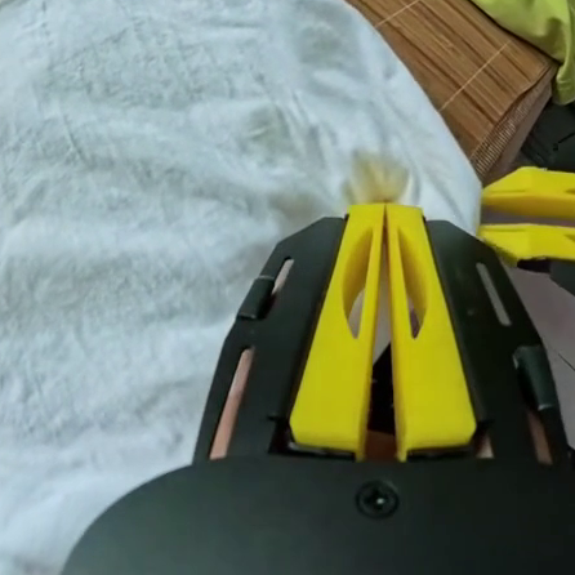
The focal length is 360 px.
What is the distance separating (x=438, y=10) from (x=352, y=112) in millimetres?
155

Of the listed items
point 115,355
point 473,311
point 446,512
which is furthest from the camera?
point 115,355

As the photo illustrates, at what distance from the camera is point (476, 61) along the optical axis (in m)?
0.22

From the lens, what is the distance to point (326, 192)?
0.604 feet

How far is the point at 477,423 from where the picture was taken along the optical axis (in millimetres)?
62

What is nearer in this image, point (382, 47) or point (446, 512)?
point (446, 512)

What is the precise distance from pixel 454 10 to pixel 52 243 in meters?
0.34

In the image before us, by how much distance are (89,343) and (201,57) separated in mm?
164

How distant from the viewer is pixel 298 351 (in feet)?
0.26

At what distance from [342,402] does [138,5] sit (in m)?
0.24

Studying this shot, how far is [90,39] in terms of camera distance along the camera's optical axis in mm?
175

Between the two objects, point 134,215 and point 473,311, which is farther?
point 134,215

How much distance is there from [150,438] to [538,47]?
40.9 cm

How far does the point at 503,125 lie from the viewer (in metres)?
0.22

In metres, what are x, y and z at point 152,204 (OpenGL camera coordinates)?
(-0.069, 0.039, -0.178)

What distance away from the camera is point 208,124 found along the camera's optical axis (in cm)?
18.3

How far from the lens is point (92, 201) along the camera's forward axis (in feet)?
0.57

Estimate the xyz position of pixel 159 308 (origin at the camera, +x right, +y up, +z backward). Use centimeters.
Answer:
(-6.2, -1.1, -17.4)

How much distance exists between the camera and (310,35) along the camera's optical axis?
0.19 metres

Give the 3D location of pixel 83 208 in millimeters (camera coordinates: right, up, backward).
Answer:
(-107, 35, -173)

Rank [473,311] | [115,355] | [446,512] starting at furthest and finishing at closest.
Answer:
1. [115,355]
2. [473,311]
3. [446,512]

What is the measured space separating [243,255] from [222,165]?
48mm

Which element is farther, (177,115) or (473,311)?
(177,115)
